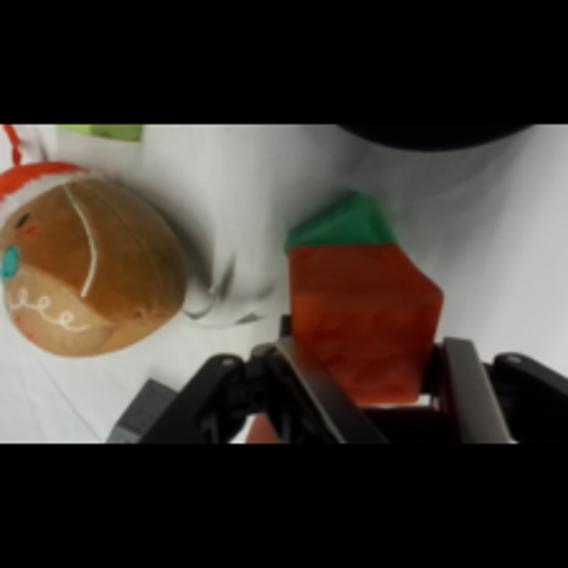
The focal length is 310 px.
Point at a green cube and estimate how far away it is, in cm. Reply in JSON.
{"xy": [343, 224], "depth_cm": 15.6}
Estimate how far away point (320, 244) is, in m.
0.159
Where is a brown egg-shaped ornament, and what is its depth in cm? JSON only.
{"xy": [87, 270], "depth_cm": 13.9}
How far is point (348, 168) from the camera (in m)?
0.196
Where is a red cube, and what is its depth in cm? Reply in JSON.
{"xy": [366, 320], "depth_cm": 11.3}
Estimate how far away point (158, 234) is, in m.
0.165
